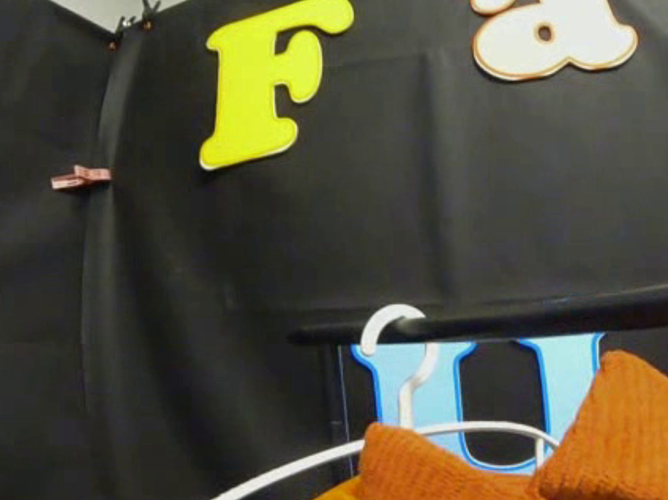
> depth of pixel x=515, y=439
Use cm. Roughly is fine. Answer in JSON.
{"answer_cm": 52}
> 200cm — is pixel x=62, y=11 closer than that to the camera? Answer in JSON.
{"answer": true}
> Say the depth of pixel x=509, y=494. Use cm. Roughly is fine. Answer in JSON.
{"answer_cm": 10}
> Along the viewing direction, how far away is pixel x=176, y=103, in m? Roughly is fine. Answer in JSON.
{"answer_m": 0.92}
